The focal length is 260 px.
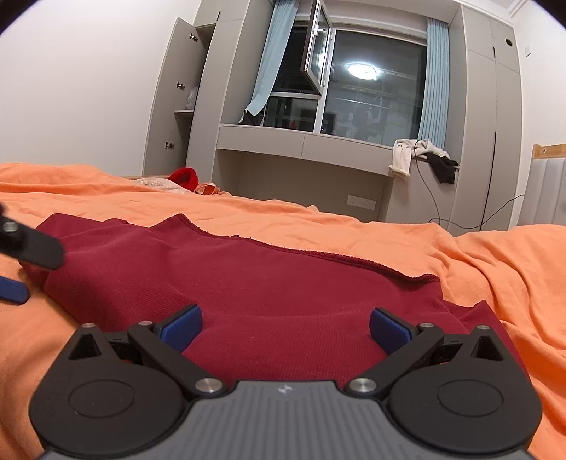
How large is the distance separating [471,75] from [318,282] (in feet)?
7.019

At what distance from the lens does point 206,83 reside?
5.978 feet

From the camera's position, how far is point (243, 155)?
2.391 m

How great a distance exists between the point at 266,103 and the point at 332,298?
242.6 centimetres

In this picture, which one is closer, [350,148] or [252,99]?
[350,148]

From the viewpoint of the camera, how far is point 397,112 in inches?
89.71

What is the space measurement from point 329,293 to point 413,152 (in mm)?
1683

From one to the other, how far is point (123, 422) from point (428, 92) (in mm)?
2568

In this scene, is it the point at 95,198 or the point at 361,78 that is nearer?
the point at 95,198

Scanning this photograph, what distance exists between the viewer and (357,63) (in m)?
2.201

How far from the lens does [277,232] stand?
45.4 centimetres

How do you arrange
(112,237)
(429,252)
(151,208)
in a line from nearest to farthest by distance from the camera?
(112,237)
(429,252)
(151,208)

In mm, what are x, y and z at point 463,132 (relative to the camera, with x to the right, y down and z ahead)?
(1275, -817, 1433)

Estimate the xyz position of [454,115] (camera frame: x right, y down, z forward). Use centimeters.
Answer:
(136.3, -105.8, 161.0)

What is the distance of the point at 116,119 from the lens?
4.818 feet

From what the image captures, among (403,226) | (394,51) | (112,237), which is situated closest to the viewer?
(112,237)

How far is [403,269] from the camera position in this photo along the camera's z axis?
377 mm

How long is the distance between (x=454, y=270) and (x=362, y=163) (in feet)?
4.968

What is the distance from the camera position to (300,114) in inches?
95.59

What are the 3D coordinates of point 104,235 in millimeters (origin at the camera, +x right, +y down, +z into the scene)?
(-188, -11, 225)

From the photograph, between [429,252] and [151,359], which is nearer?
[151,359]

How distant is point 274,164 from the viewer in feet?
7.744

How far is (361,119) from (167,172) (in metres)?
1.965
